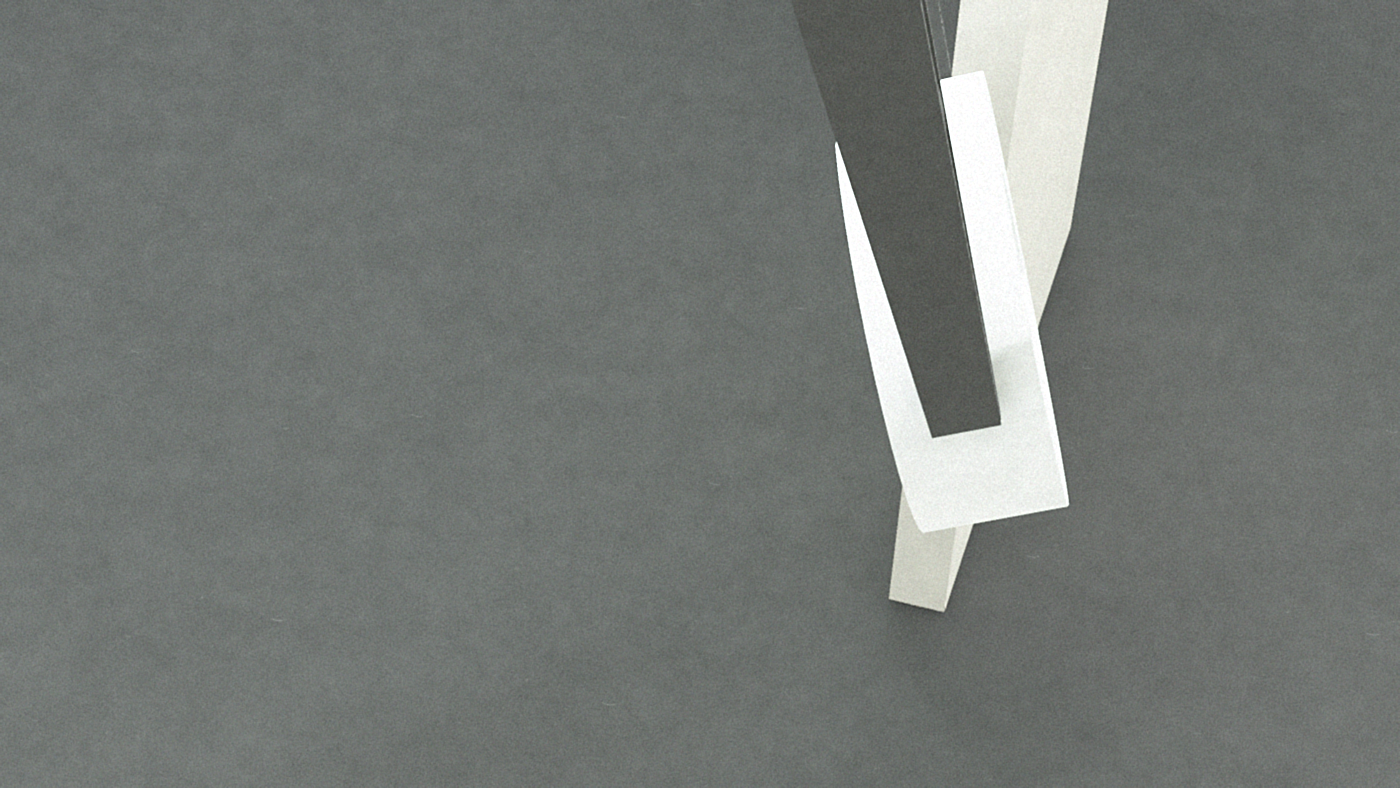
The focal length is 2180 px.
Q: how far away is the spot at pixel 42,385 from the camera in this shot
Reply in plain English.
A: Measured from the camera, the spot at pixel 42,385 is 6.4 ft away.
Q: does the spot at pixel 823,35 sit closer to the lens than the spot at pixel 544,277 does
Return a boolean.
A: True
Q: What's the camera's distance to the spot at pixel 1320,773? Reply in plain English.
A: The z-distance from the camera to the spot at pixel 1320,773 is 5.3 ft.
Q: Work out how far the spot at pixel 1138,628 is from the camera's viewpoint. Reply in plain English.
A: The distance from the camera to the spot at pixel 1138,628 comes out to 5.7 ft.
